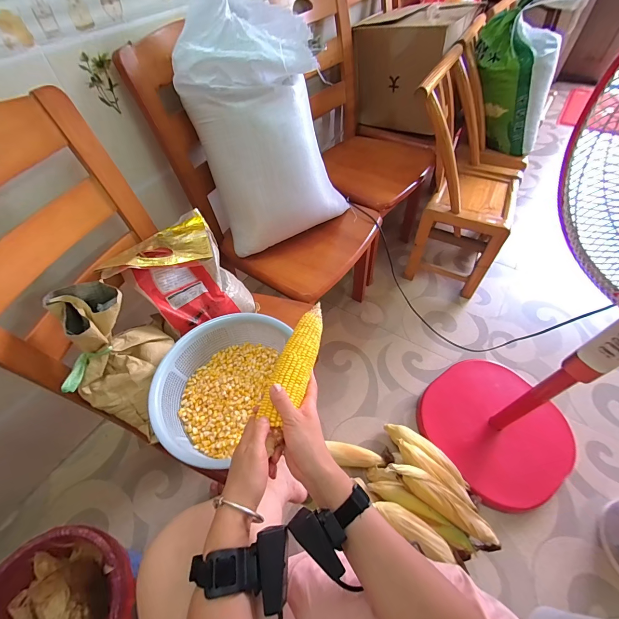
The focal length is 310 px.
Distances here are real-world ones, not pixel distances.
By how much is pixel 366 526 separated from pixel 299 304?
522mm

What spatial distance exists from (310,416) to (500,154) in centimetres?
127.1

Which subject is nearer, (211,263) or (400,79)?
(211,263)

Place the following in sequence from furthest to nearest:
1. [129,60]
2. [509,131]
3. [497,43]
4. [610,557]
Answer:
[509,131], [497,43], [610,557], [129,60]

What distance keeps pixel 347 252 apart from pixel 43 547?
970 mm

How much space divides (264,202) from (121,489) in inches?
35.70

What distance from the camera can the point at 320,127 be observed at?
87.57 inches

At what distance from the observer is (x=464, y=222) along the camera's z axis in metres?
1.021

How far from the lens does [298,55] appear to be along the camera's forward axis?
2.131ft

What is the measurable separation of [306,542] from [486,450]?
77.4cm

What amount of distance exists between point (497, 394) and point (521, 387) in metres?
0.087

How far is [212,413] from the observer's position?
0.594m

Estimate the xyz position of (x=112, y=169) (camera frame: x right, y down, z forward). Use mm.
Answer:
(-381, -270, 605)

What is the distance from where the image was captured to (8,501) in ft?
2.843

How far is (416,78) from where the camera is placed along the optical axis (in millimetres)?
1078

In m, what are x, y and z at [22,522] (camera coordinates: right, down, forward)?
(-0.823, 0.611, 0.899)

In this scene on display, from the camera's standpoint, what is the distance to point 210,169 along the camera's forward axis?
0.802 m

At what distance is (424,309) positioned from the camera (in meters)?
1.243

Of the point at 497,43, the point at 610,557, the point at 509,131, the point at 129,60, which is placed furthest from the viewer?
the point at 509,131

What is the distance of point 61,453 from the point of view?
3.173 feet

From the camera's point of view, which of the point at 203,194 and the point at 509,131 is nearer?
the point at 203,194

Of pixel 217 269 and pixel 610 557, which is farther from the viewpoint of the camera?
pixel 610 557

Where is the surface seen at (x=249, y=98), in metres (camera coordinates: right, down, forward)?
(-0.125, -0.444, 0.659)
